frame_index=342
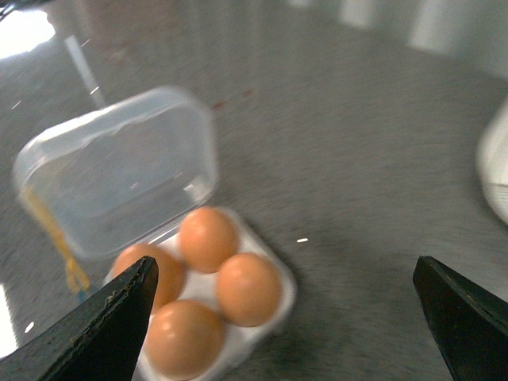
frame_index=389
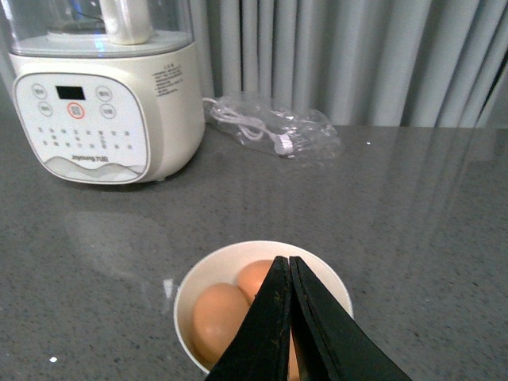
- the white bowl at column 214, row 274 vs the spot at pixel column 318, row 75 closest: the white bowl at column 214, row 274
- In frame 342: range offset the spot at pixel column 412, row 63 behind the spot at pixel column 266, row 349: 23 cm
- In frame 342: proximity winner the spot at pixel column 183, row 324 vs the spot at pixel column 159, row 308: the spot at pixel column 183, row 324
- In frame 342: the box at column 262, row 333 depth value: 18 cm
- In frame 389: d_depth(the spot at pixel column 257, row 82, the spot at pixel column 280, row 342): 53 cm
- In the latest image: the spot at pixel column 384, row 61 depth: 58 cm
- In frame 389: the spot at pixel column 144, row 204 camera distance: 39 cm
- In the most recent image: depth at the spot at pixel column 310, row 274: 9 cm
